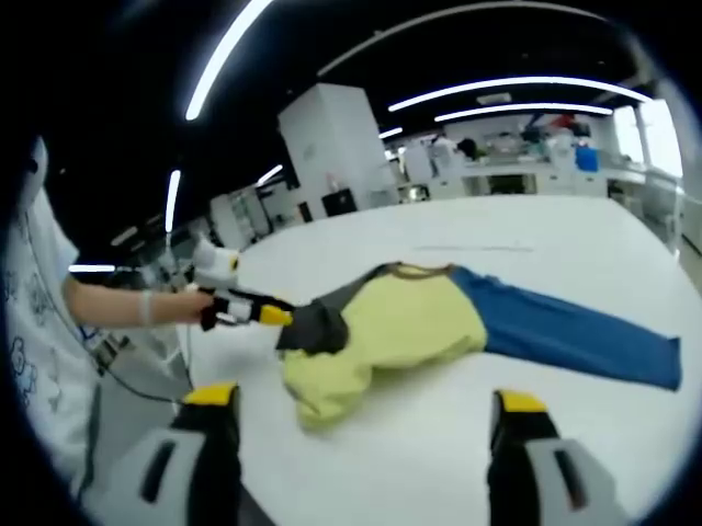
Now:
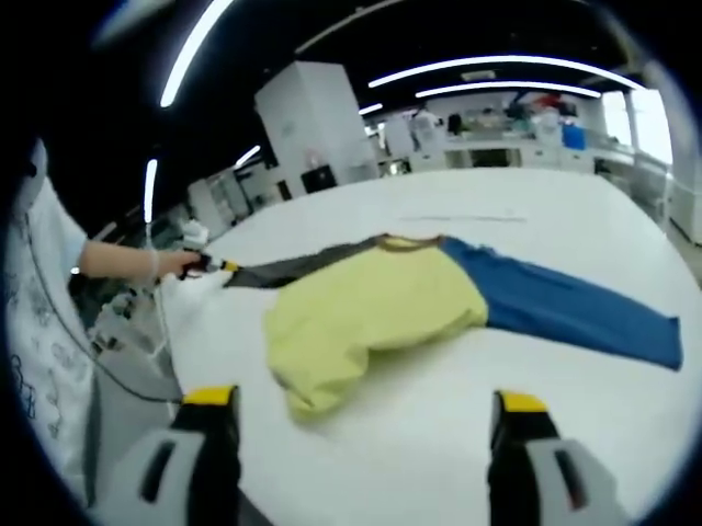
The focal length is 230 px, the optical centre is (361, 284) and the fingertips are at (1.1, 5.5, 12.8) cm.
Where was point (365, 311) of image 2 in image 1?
[374, 334]
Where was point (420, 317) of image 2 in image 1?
[423, 341]
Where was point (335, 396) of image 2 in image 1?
[340, 406]
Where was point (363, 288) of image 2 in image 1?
[374, 313]
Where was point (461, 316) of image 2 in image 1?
[459, 341]
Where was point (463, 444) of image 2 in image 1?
[461, 457]
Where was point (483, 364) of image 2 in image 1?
[479, 385]
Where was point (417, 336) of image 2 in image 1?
[417, 358]
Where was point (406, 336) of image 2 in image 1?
[408, 357]
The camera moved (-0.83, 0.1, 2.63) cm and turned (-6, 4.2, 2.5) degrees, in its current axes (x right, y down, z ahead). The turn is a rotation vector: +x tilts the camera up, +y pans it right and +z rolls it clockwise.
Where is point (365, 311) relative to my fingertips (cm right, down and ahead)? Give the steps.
Same point in image 1: (374, 334)
Lens distortion: small
Corrected for the turn = (374, 334) rotated by (6, -4.2, -2.5) degrees = (359, 309)
Shift in x = 359 − 365 = -6 px, too small to triangulate
Depth ≈ 29.4 cm
Right of the camera = (x − centre x) × depth ÷ focal length = (365 − 361) × 29.4 ÷ 230 = 0.5 cm
Down from the camera = (y − centre y) × depth ÷ focal length = (311 − 284) × 29.4 ÷ 230 = 3.5 cm
Offset = (right, down, depth) − fingertips = (0.5, 3.5, 29.4) − (1.1, 5.5, 12.8) = (-0.6, -2.0, 16.6) cm
Between the fingers? no
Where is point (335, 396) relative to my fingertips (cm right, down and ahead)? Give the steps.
Same point in image 1: (340, 406)
Lens distortion: too large to triangulate
Depth ≈ 18.3 cm
Right of the camera ≈ -2.3 cm
Down from the camera ≈ 9.8 cm
Offset = (right, down, depth) − fingertips = (-2.3, 9.8, 18.3) − (1.1, 5.5, 12.8) = (-3.4, 4.3, 5.5) cm
Between the fingers? no
